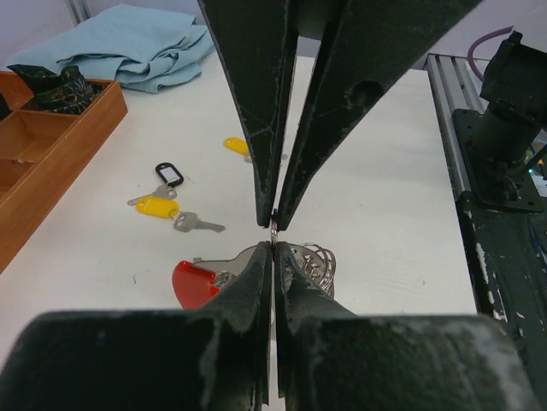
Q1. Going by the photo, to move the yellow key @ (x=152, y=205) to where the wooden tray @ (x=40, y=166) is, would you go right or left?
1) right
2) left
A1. 2)

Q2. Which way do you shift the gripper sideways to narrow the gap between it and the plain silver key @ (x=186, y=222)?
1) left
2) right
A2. 1)

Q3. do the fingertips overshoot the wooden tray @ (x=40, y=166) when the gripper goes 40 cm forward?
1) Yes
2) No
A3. 1)

